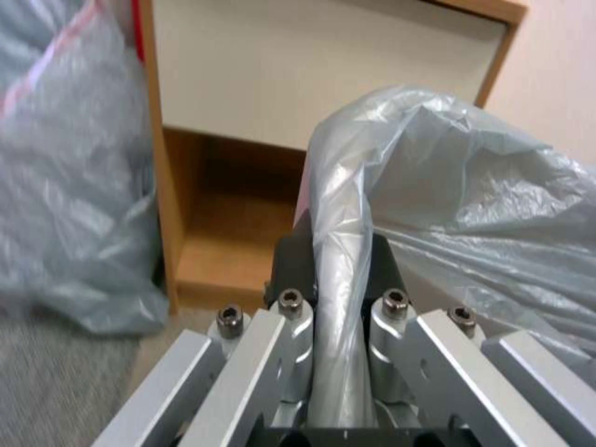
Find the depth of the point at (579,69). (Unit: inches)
25.2 in

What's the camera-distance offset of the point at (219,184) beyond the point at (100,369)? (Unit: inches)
7.8 in

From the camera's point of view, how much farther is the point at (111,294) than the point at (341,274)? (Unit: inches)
13.2 in

